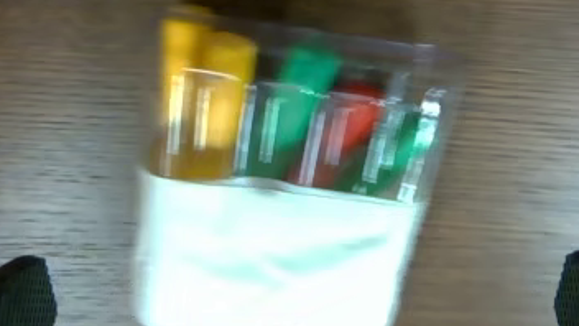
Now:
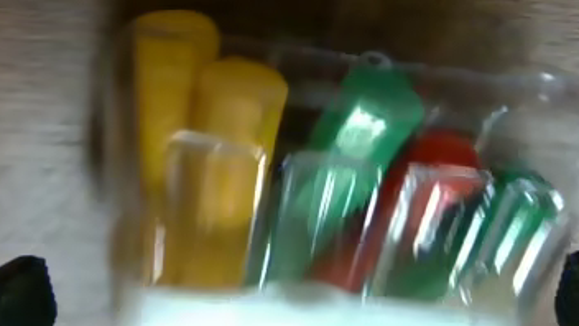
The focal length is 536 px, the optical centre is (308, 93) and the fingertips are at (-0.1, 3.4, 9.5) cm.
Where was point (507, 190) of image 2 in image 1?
[396, 110]
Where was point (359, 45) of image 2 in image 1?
[303, 25]
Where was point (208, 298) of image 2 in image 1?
[202, 185]
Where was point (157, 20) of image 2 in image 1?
[175, 7]
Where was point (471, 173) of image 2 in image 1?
[373, 99]
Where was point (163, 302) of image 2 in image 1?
[172, 189]
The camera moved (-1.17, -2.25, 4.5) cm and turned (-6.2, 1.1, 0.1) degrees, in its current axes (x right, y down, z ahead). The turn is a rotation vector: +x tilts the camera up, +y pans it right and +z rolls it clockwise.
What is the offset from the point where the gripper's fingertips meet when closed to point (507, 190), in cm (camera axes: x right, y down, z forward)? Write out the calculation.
Same point in image 1: (396, 110)
Lens distortion: small
Corrected for the turn = (396, 110) rotated by (6.2, -1.1, -0.1) degrees = (386, 52)
Parallax in y = 52 − 190 = -138 px
Pixels from centre = 52 − 93 = -41 px
Depth = (focal length × move down − pixels from centre × move ahead) ÷ parallax = (536 × (-2.25) − (-41) × 4.5) ÷ (-138) = (-1206 − (-184.5)) ÷ (-138) = -1021.5 ÷ (-138) = 7.4 cm
Right of the camera = (x − centre x) × depth ÷ focal length = (507 − 308) × 7.4 ÷ 536 = 2.7 cm
Down from the camera = (y − centre y) × depth ÷ focal length = (190 − 93) × 7.4 ÷ 536 = 1.3 cm
From the fingertips = (right, down, depth) − fingertips = (2.7, 1.3, 7.4) − (-0.1, 3.4, 9.5) = (2.8, -2.1, -2.1) cm
Between the fingers? no
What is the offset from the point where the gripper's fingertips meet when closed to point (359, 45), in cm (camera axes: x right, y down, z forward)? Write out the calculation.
Same point in image 1: (303, 25)
Lens distortion: small
Corrected for the turn = (303, 25) rotated by (6.2, -1.1, -0.1) degrees = (292, -35)
Parallax in y = -35 − 45 = -80 px
Pixels from centre = -35 − 93 = -128 px
Depth = (focal length × move down − pixels from centre × move ahead) ÷ parallax = (536 × (-2.25) − (-128) × 4.5) ÷ (-80) = (-1206 − (-576)) ÷ (-80) = -630 ÷ (-80) = 7.9 cm
Right of the camera = (x − centre x) × depth ÷ focal length = (359 − 308) × 7.9 ÷ 536 = 0.8 cm
Down from the camera = (y − centre y) × depth ÷ focal length = (45 − 93) × 7.9 ÷ 536 = -0.7 cm
From the fingertips = (right, down, depth) − fingertips = (0.8, -0.7, 7.9) − (-0.1, 3.4, 9.5) = (0.9, -4.1, -1.6) cm
Between the fingers? no
